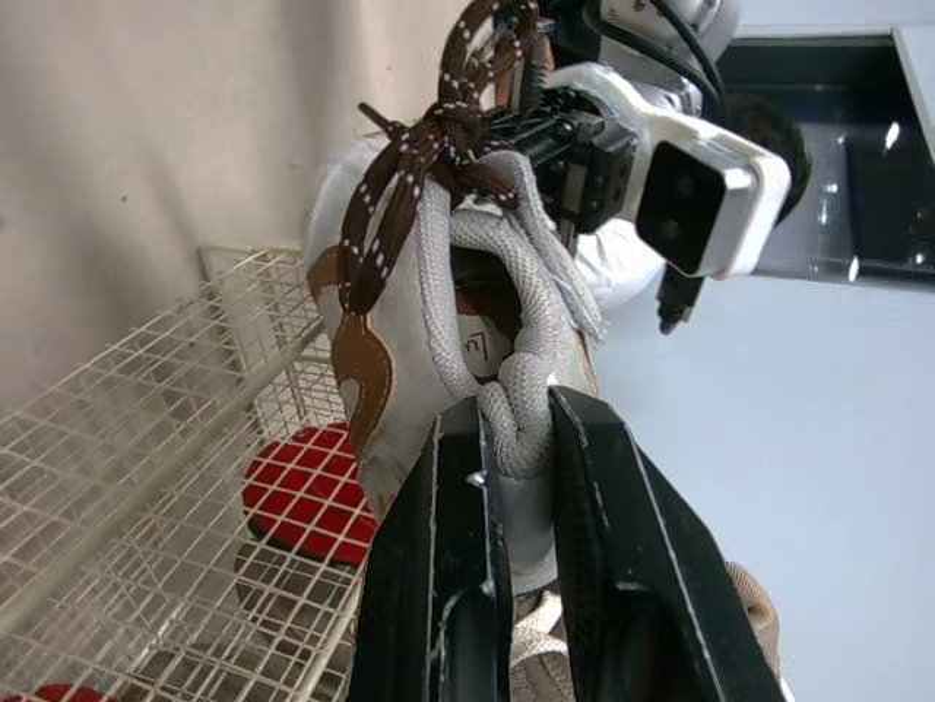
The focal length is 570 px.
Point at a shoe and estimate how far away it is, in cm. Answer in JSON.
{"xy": [485, 313], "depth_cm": 11.6}
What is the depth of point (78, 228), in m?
0.221
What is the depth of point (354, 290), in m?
0.116
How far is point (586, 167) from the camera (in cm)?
21.0
